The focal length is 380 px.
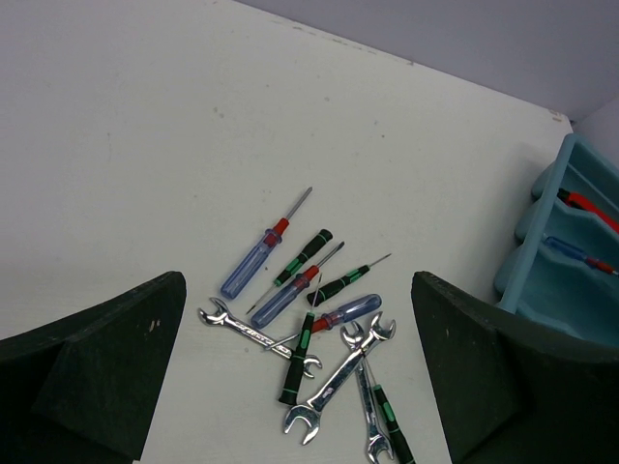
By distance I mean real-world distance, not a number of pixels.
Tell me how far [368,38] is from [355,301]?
19.57 inches

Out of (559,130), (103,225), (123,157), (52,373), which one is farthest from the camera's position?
(559,130)

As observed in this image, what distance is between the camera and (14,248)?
358 millimetres

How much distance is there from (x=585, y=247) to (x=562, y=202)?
87 millimetres

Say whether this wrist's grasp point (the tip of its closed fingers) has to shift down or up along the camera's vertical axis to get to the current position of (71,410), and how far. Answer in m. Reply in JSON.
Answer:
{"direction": "down", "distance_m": 0.021}

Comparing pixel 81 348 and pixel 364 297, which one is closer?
pixel 81 348

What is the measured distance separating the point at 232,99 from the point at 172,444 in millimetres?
425

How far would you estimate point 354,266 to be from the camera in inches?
19.38

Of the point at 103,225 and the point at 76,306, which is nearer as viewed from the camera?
the point at 76,306

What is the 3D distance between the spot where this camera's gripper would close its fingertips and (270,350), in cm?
28.5

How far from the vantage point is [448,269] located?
21.65 inches

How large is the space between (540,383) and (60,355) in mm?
93

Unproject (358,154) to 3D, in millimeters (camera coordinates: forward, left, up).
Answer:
(573, -71, 126)

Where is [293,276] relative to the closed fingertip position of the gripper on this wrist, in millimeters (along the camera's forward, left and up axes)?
(304, 16, -31)

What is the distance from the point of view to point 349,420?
413 millimetres

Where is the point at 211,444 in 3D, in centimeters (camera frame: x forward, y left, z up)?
(35.6, 9.6, -19.7)

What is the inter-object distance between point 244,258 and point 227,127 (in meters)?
0.187

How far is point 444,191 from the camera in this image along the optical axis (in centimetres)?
61.1

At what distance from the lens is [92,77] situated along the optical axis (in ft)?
1.506

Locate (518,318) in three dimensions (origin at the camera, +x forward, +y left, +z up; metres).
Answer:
(0.092, -0.051, -0.020)

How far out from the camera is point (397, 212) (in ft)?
1.828

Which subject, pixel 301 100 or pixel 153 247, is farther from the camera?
pixel 301 100

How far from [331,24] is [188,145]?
372 mm

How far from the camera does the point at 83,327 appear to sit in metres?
0.089

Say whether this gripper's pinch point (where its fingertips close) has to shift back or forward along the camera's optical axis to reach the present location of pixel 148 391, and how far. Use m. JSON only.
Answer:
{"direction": "back", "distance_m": 0.032}

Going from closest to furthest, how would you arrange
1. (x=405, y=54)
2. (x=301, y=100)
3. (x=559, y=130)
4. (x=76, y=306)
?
1. (x=76, y=306)
2. (x=301, y=100)
3. (x=405, y=54)
4. (x=559, y=130)

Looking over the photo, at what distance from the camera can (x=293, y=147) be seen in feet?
1.744
